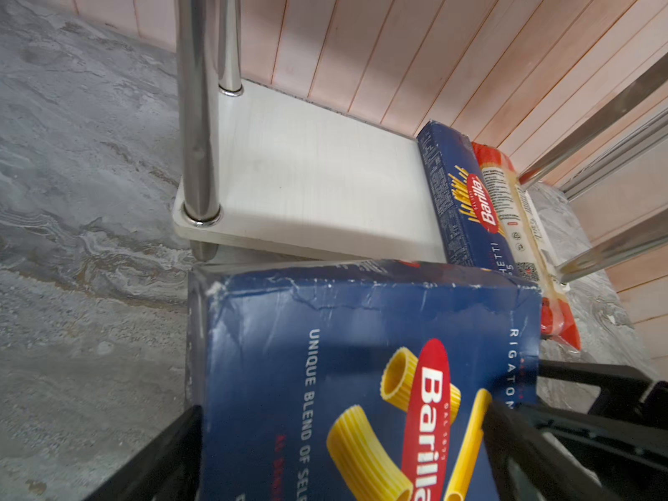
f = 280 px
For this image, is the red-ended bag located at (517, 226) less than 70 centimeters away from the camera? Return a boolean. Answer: True
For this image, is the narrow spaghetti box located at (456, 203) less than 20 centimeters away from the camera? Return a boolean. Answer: False
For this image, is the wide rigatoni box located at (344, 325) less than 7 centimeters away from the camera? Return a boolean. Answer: False
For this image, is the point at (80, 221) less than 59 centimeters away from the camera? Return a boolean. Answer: True
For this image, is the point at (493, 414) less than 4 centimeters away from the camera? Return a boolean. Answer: False
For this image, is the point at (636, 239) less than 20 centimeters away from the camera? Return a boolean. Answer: False
